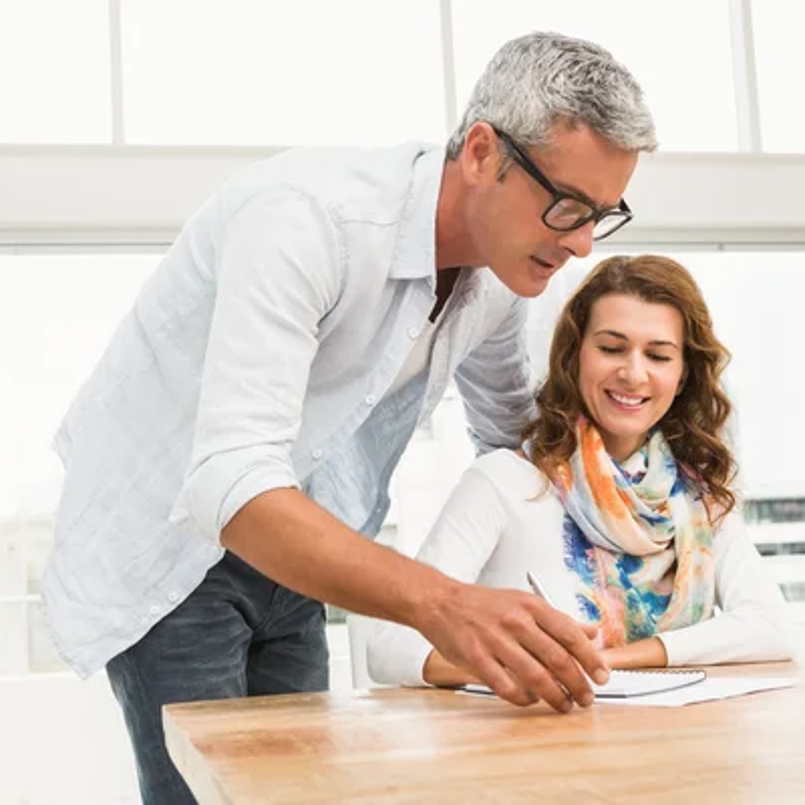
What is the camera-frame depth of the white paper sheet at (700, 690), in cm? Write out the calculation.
Edge pixels: (621, 703), (785, 677)
Physical span across the view ≈ 15.1 cm
Apparent span = √((785 - 621)² + (703 - 677)²) = 166 px
Focal length ≈ 1380 px
Depth = focal length · physical span / apparent span = 1380 · 15.1 / 166 = 125.5 cm
